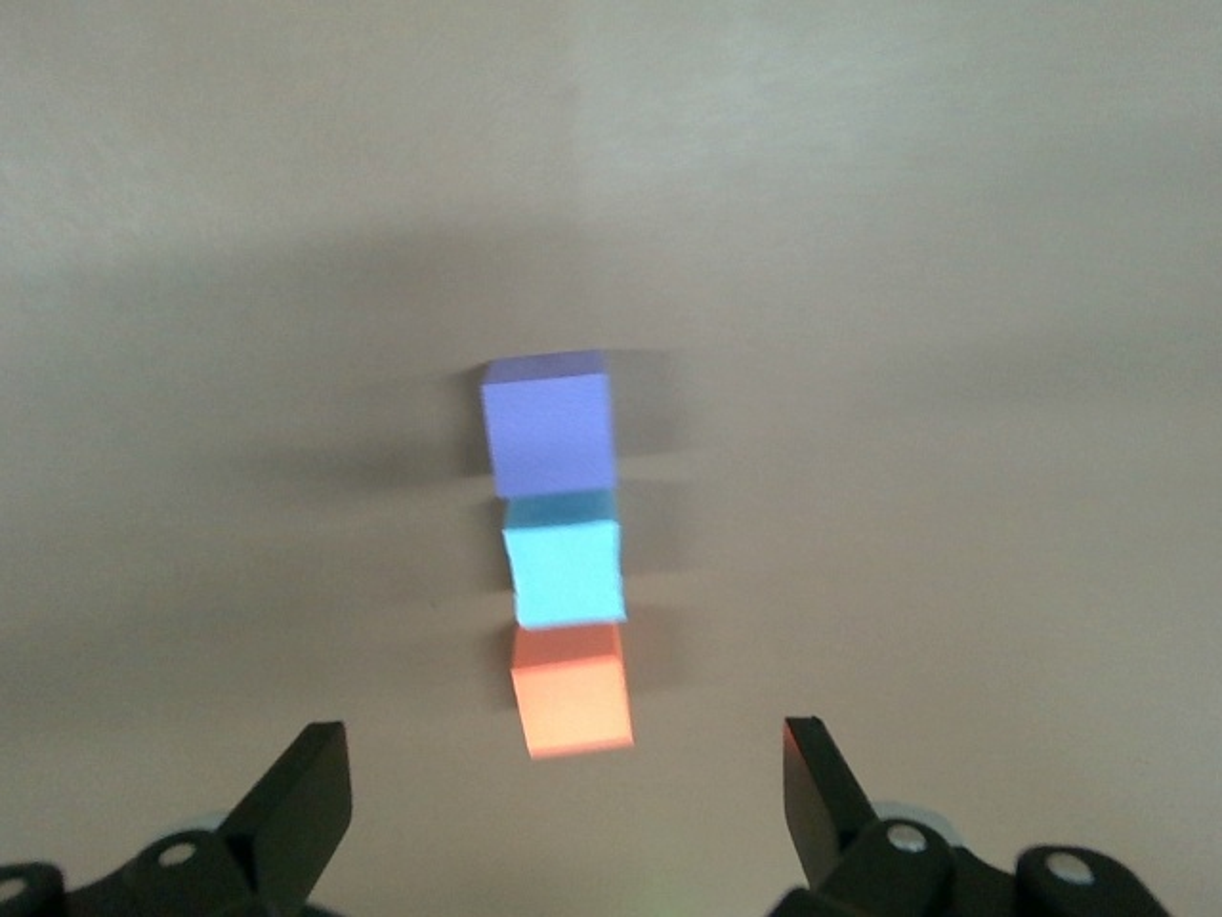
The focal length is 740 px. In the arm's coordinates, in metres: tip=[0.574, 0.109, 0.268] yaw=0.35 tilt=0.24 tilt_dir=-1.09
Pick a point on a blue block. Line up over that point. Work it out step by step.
Blue block: pixel (548, 400)
Spot straight below the gripper: (575, 430)
Error right in the image ~ -0.013 m
Error up in the image ~ 0.015 m
Image right, in the arm's axes = (cos(yaw), sin(yaw)) = (cos(0.35), sin(0.35)) = (0.939, 0.343)
Image up, in the arm's axes = (-sin(yaw), cos(yaw)) = (-0.343, 0.939)
Move = error right * image right + error up * image up = -0.013 * (0.939, 0.343) + 0.015 * (-0.343, 0.939) = (-0.017, 0.010) m
Target = tip + move = (0.574, 0.109) + (-0.017, 0.010) = (0.557, 0.119) m
Length of the move = sqrt((-0.017)**2 + 0.010**2) = 0.01972 m
Lined up before moving (within 0.02 m)? 0.01972 < 0.02, so yes
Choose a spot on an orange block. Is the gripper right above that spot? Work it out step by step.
Orange block: pixel (569, 686)
Spot straight below the gripper: (575, 430)
Error right in the image ~ -0.008 m
Error up in the image ~ -0.158 m
Image right, in the arm's axes = (cos(yaw), sin(yaw)) = (cos(0.35), sin(0.35)) = (0.939, 0.343)
Image up, in the arm's axes = (-sin(yaw), cos(yaw)) = (-0.343, 0.939)
Move = error right * image right + error up * image up = -0.008 * (0.939, 0.343) + (-0.158) * (-0.343, 0.939) = (0.047, -0.151) m
Target = tip + move = (0.574, 0.109) + (0.047, -0.151) = (0.621, -0.042) m
Length of the move = sqrt(0.047**2 + (-0.151)**2) = 0.158 m
Lined up (within 0.02 m)? 0.158 >= 0.02, so no
